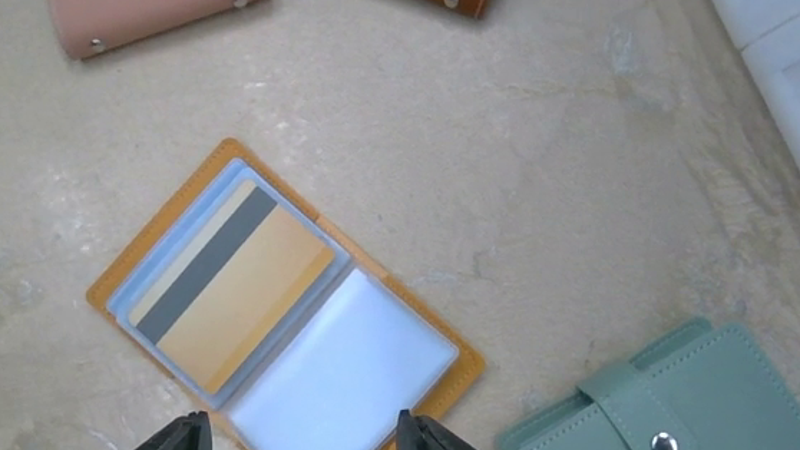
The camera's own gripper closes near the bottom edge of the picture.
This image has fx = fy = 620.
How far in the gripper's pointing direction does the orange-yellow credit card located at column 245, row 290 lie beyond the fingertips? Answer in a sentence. The approach-axis offset between the TCP and the orange-yellow credit card located at column 245, row 290 is 125 millimetres.
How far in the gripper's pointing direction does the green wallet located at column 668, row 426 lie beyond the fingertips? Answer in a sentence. The approach-axis offset between the TCP and the green wallet located at column 668, row 426 is 54 millimetres.
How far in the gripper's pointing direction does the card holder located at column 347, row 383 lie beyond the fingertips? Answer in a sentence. The approach-axis offset between the TCP and the card holder located at column 347, row 383 is 86 millimetres.
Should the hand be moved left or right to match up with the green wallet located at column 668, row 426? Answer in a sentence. The green wallet located at column 668, row 426 lies to the gripper's right.
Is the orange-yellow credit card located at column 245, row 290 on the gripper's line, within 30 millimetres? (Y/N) N
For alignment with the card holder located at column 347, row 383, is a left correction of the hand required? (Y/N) N
